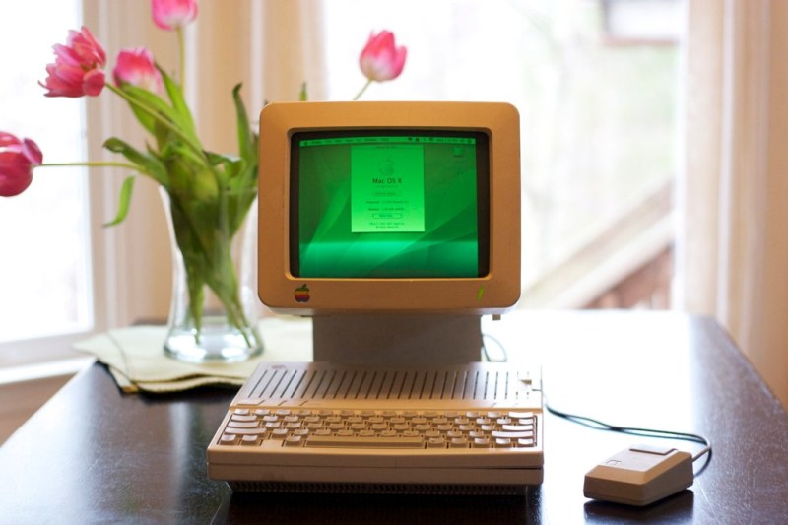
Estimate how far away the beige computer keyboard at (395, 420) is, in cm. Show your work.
Opposite edges: (217, 429), (543, 427)
Real size ≈ 30.6 cm
Size in the image = √((543 − 217)² + (429 − 427)²) = 326 px
Focal length ≈ 1010 px
Distance from the camera = focal length × real size ÷ size in the image = 1010 × 30.6 ÷ 326 = 94.8 cm
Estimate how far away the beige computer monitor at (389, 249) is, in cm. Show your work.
Opposite edges: (257, 232), (521, 232)
Real size ≈ 29.1 cm
Size in the image = 521 − 257 = 264 px
Distance from the camera = focal length × real size ÷ size in the image = 1010 × 29.1 ÷ 264 = 111.3 cm
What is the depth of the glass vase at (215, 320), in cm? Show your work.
Opposite edges: (165, 190), (170, 357)
Real size ≈ 24.1 cm
Size in the image = √((170 − 165)² + (357 − 190)²) = 167 px
Distance from the camera = focal length × real size ÷ size in the image = 1010 × 24.1 ÷ 167 = 145.8 cm
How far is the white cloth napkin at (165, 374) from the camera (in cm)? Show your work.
Opposite edges: (76, 348), (311, 333)
Real size ≈ 34.9 cm
Size in the image = √((311 − 76)² + (348 − 333)²) = 235 px
Distance from the camera = focal length × real size ÷ size in the image = 1010 × 34.9 ÷ 235 = 150.0 cm
